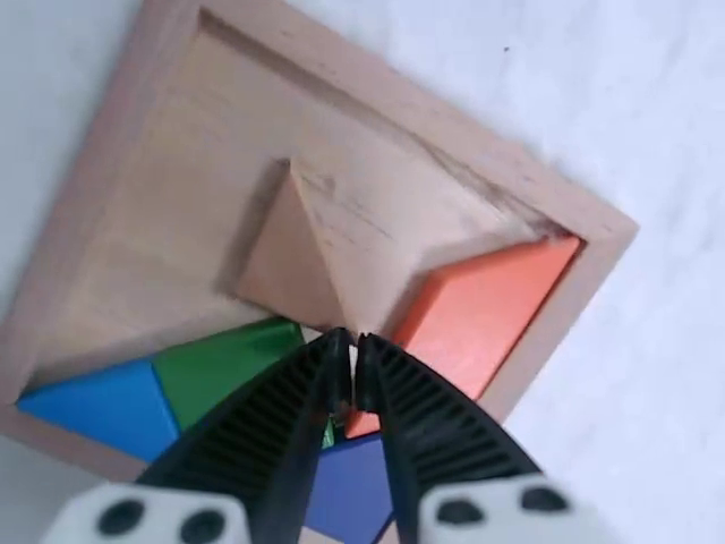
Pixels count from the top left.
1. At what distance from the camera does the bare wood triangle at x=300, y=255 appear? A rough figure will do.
Approx. 120 mm.
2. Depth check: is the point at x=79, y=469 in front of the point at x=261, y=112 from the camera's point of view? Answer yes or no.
No.
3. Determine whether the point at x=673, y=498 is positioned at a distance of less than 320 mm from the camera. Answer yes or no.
Yes.
